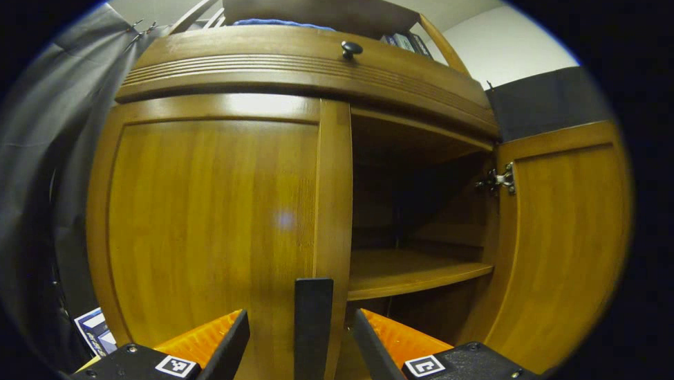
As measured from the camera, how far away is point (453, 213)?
0.392m

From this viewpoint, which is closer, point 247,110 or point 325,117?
point 247,110

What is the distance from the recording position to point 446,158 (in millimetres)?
388

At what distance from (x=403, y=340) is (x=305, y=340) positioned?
95mm

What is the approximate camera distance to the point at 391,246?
594 mm

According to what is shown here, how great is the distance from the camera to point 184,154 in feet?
0.510

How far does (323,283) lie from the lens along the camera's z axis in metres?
0.151

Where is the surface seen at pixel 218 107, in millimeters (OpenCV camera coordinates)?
(-104, -89, 169)

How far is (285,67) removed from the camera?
7.55 inches

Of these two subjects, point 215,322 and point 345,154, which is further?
point 345,154

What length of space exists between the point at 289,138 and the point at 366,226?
447 millimetres

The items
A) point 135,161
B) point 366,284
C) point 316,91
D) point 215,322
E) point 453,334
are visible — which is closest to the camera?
point 215,322

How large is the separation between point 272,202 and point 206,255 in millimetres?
76

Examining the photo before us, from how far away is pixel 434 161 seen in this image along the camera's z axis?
0.430 metres

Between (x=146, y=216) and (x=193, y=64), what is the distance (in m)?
0.186

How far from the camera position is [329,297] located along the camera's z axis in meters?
0.151

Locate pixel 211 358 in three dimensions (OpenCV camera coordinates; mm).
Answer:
(-54, 88, 60)

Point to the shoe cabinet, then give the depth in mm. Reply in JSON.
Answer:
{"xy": [303, 69], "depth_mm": 197}
